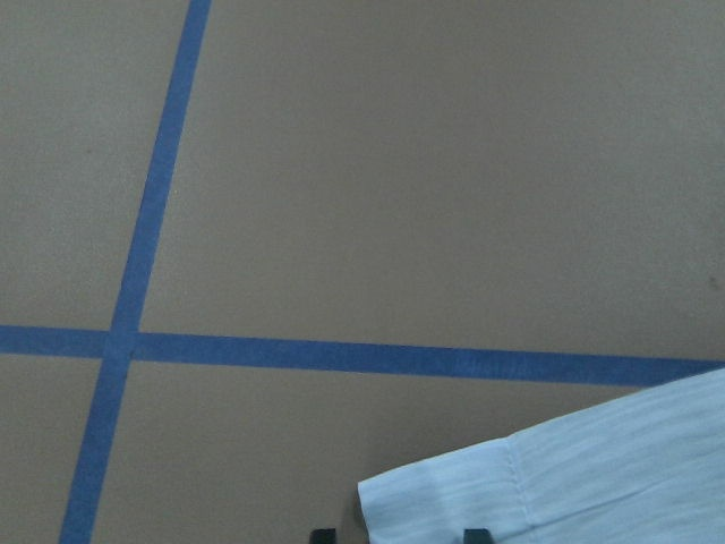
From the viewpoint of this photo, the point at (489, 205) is 19.8 cm away.
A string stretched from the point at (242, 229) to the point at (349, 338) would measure 5.9 cm.
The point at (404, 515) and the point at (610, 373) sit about 8.1 cm from each other.
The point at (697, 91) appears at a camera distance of 21.3 cm.
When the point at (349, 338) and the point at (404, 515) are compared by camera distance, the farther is the point at (349, 338).
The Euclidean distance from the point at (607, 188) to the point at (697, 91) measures 6.3 cm.
